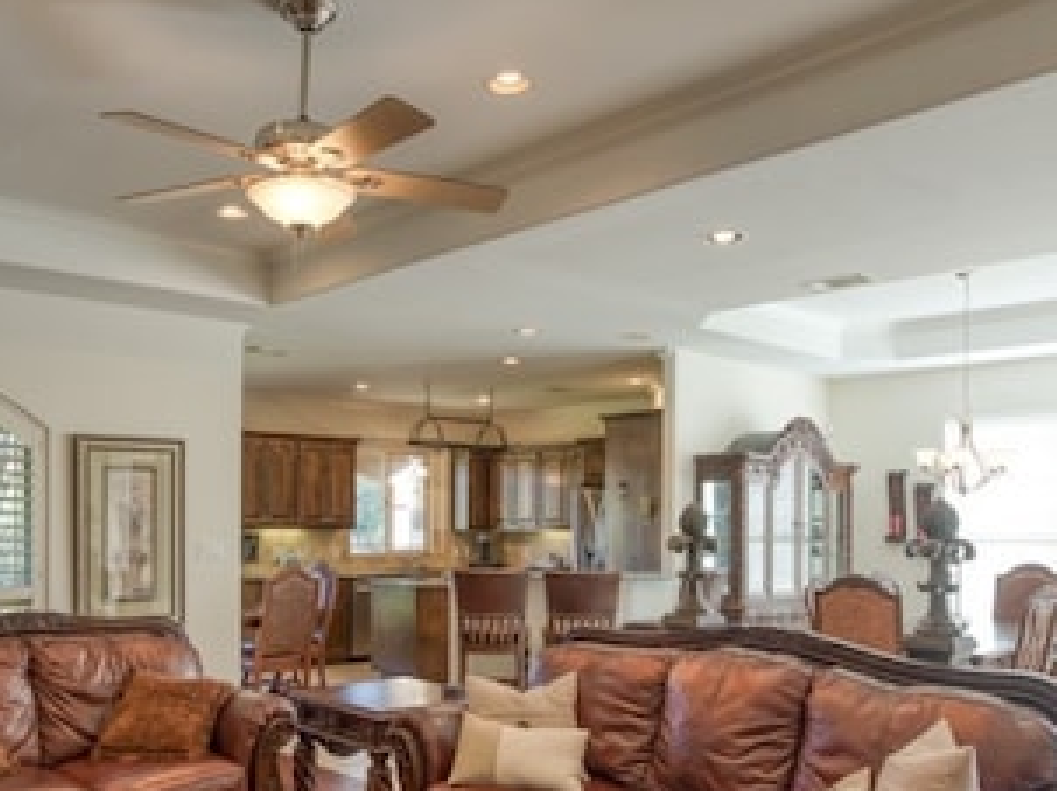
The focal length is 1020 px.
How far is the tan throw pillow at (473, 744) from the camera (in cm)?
370.0
